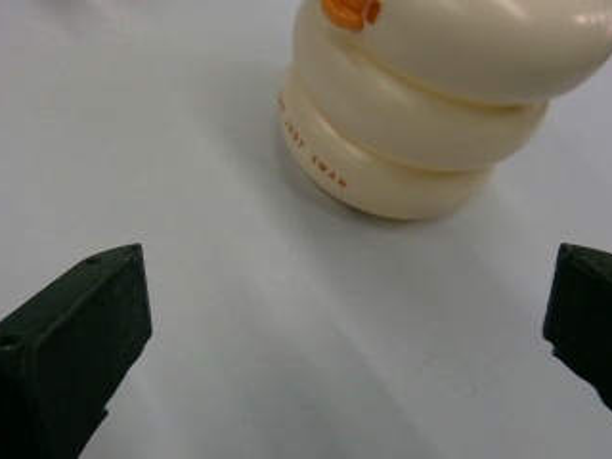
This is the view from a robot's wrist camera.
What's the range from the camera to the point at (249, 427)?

It's 12.8 centimetres away.

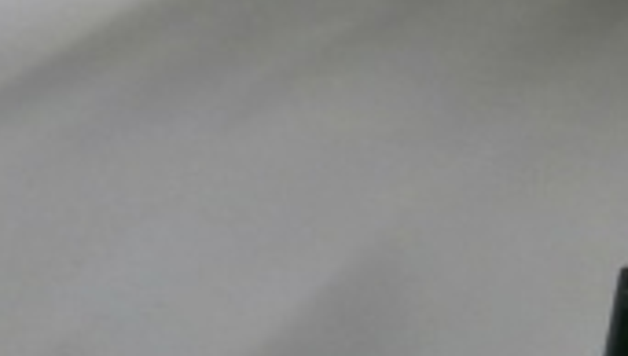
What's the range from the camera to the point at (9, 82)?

It's 15.1 centimetres away.

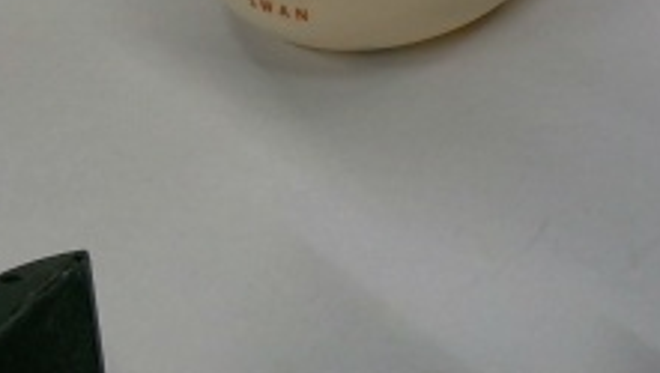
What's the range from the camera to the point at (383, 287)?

It's 13.2 centimetres away.

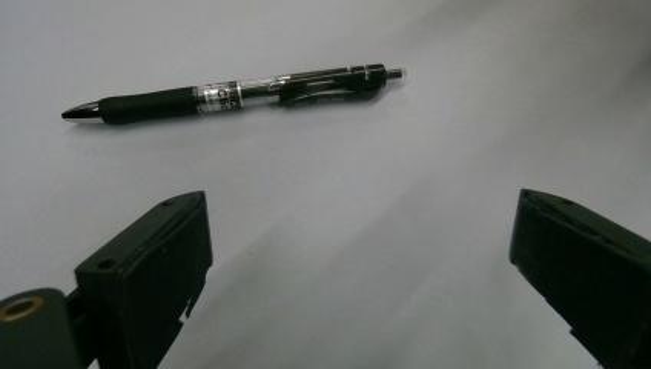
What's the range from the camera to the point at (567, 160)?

It's 14.9 centimetres away.

